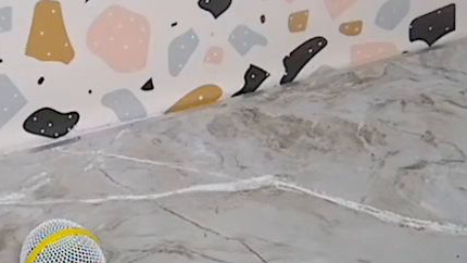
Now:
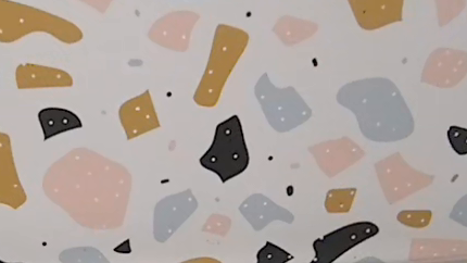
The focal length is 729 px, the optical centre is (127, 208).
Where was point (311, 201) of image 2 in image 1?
[278, 25]
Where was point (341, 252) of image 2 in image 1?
[303, 65]
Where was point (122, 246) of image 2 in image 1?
[146, 84]
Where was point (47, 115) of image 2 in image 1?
out of view
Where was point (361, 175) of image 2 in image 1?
out of view
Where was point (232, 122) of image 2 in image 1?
out of view
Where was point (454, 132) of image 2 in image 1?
out of view
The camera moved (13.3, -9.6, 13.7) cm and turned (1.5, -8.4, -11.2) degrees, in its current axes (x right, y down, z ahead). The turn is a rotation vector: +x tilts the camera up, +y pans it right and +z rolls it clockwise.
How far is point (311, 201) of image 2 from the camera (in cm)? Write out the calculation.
Same point in image 1: (278, 25)
Lens distortion: small, but non-square pixels can throw off triangulation
Estimated depth ~ 49.7 cm
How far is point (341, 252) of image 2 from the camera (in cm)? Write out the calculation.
Same point in image 1: (303, 65)
Lens distortion: small, but non-square pixels can throw off triangulation
Estimated depth ~ 52.5 cm
